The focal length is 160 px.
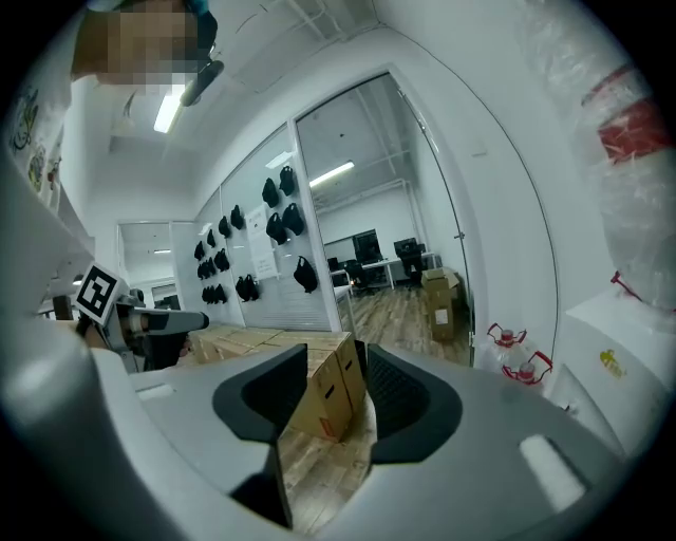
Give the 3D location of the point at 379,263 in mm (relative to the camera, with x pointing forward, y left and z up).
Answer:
(4282, -1167, 116)

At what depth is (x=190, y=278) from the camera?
2.149 meters

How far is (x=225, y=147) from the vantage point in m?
1.604

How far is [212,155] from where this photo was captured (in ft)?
5.847

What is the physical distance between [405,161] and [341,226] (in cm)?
264.9

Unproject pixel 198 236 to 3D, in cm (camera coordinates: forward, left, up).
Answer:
(217.4, 234.1, 53.5)

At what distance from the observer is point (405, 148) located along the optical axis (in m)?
2.987

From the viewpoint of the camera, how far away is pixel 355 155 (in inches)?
133.36

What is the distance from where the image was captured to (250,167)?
4.528 ft

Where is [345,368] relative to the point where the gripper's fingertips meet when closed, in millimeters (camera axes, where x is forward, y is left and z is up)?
(796, -63, -574)

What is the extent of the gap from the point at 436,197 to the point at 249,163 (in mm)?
2601

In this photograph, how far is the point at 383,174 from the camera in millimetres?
3928

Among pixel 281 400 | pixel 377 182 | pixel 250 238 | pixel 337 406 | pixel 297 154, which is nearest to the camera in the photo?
pixel 281 400

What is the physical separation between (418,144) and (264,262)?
9.845ft

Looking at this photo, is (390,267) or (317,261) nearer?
(317,261)

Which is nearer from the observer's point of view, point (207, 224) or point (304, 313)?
point (304, 313)

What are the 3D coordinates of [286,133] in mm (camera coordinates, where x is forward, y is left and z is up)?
(1134, 442, 1185)

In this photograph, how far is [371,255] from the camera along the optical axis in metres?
4.736

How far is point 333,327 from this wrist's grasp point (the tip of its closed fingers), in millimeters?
1100

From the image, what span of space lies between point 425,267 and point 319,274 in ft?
11.408

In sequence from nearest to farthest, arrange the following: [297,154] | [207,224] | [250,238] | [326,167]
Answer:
[297,154] → [250,238] → [207,224] → [326,167]

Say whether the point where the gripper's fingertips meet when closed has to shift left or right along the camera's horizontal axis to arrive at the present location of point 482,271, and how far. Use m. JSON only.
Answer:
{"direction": "right", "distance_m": 0.774}

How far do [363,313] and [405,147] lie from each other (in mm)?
3743

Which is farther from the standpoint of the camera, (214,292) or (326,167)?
(326,167)

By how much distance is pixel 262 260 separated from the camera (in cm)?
140.7

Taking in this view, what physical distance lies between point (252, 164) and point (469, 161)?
5.928 ft

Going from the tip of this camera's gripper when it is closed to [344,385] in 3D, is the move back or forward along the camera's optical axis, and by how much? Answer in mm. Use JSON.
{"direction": "forward", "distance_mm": 747}
